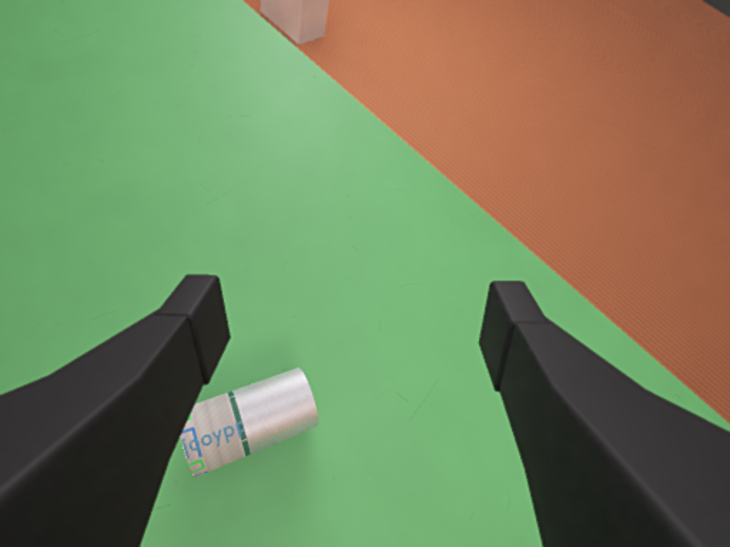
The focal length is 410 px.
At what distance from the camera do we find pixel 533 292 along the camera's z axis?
252 millimetres

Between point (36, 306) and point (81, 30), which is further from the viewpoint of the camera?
point (81, 30)

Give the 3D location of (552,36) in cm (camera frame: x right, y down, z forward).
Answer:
(106.8, -135.2, 235.8)

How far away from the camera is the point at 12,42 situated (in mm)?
258

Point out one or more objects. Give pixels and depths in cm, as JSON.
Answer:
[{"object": "battery", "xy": [248, 420], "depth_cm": 15.7}]

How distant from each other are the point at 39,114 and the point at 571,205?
69.35 inches

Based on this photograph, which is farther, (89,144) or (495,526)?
(89,144)

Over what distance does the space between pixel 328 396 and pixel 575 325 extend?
15.4 centimetres

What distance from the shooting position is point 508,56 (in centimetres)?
213.8

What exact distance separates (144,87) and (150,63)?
0.025m

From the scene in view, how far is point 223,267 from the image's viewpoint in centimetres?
21.4

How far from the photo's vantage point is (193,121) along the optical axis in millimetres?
259

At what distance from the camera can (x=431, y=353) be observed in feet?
0.710

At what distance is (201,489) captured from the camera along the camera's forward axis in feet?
0.540

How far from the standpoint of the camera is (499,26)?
227.7cm

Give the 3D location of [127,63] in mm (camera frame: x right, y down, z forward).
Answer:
(-155, -138, 271)

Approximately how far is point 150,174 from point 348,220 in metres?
0.114

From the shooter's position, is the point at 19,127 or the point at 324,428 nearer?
the point at 324,428
